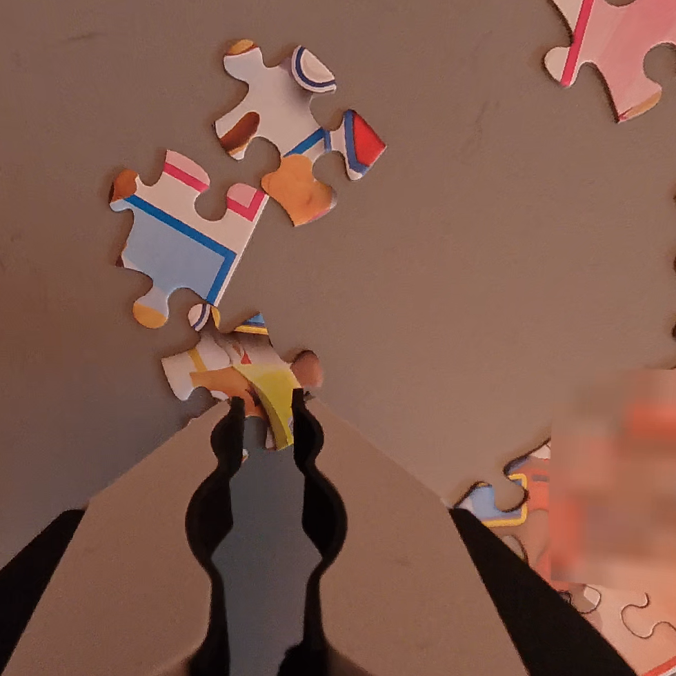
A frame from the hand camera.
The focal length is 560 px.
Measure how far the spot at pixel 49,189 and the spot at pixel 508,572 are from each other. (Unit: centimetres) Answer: About 16.4 centimetres apart.
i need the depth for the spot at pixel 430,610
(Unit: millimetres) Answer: I'd say 72 millimetres.
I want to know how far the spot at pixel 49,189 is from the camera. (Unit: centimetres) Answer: It's 17.1 centimetres away.
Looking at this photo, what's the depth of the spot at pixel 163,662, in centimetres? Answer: 5.9 centimetres.
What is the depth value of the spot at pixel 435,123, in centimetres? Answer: Its depth is about 18.1 centimetres.
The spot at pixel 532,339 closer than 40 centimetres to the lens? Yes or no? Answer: yes
